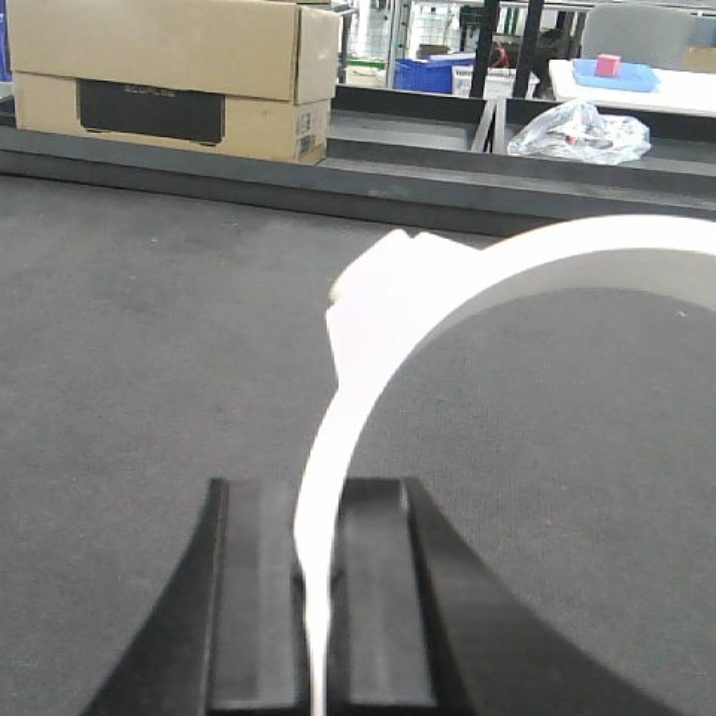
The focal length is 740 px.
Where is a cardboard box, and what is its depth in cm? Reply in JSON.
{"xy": [206, 75], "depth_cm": 110.6}
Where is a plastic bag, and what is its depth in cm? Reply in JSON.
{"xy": [572, 130], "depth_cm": 169.7}
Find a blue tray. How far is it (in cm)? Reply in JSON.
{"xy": [634, 78], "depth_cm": 225.1}
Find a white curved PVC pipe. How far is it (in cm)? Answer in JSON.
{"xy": [396, 297], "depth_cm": 14.4}
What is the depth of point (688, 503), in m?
0.615
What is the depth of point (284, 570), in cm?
9.1
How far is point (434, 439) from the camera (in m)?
0.678
